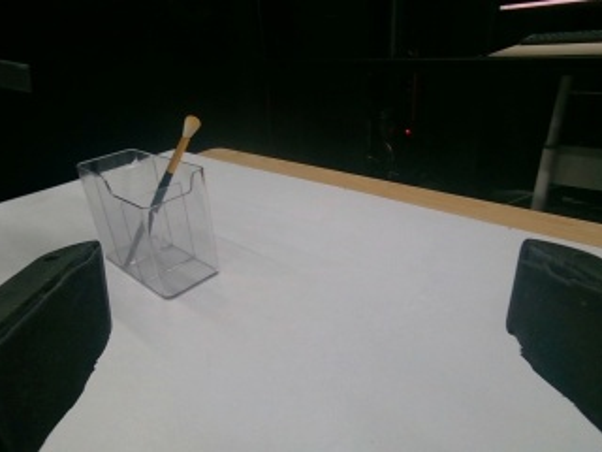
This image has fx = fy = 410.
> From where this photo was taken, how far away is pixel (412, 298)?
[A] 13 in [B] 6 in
A
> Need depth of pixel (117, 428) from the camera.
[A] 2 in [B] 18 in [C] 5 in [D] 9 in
D
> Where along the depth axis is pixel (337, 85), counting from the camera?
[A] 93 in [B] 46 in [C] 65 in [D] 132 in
C
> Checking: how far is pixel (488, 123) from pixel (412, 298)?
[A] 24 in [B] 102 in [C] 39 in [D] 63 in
D
